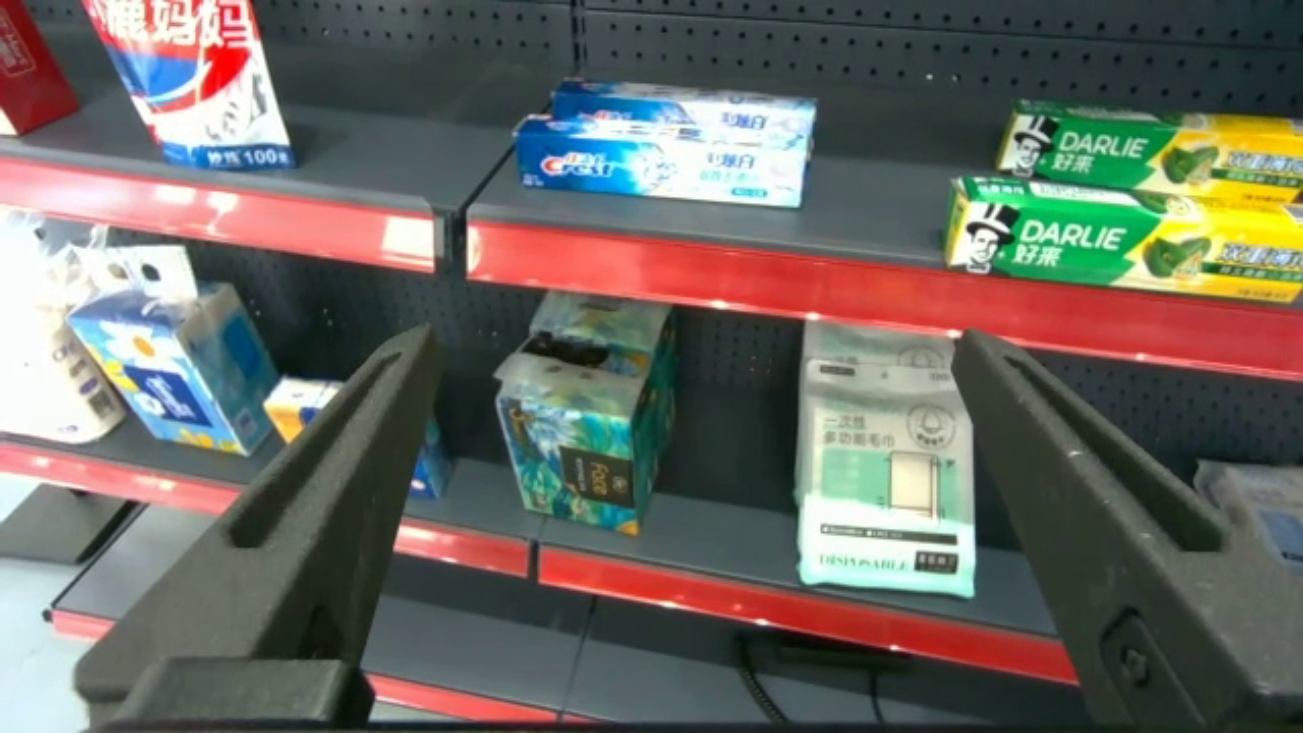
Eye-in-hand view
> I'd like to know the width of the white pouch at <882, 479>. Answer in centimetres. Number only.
17.3
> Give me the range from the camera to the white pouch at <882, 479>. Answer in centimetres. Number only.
68.7
